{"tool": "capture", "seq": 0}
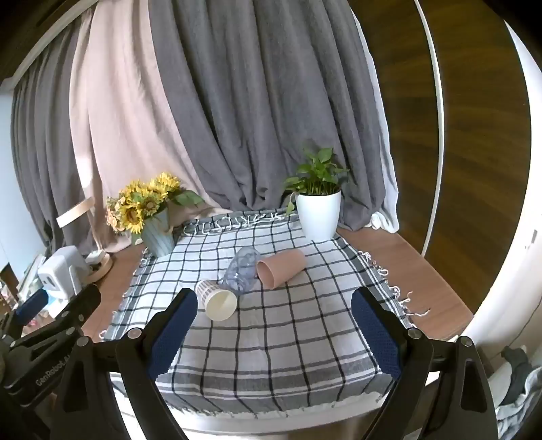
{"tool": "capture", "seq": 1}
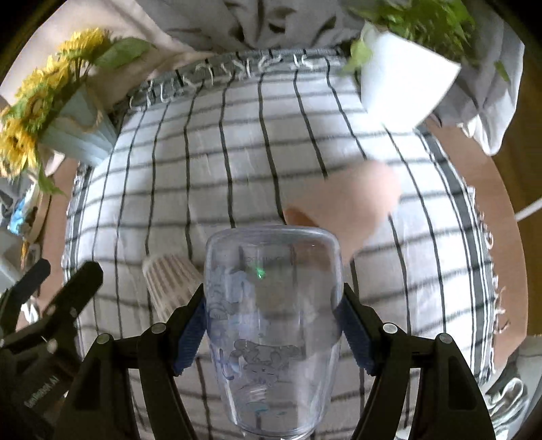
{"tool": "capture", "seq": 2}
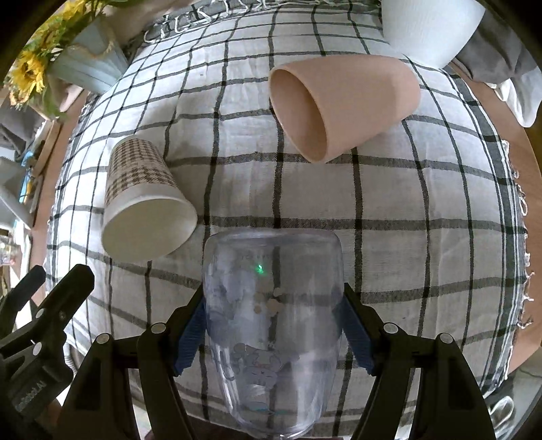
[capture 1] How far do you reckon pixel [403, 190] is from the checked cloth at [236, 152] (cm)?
22.3 centimetres
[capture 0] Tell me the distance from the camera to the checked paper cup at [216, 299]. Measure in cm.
40.1 centimetres
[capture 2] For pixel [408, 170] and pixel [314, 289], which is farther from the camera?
pixel [408, 170]
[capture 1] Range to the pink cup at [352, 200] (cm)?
16.0 centimetres
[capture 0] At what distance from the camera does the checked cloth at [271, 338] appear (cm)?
36.8 centimetres
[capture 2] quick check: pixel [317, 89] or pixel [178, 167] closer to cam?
pixel [317, 89]
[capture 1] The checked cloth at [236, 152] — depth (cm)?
26.1 centimetres
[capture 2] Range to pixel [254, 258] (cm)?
9.2 centimetres
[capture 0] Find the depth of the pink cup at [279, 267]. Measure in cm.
46.9 centimetres
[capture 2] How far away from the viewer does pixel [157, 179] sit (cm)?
11.7 centimetres
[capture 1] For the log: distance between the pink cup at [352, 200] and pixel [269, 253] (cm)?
9.9 centimetres
